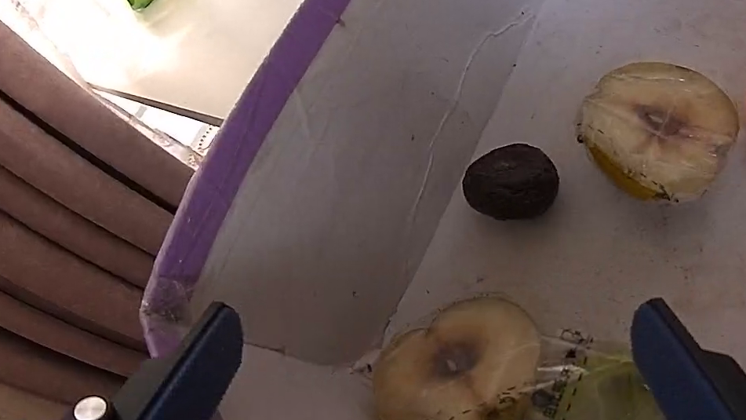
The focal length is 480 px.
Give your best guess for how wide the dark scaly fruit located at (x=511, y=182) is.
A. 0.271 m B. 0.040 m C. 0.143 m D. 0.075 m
B
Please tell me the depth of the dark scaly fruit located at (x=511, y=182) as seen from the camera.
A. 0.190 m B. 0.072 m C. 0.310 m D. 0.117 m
A
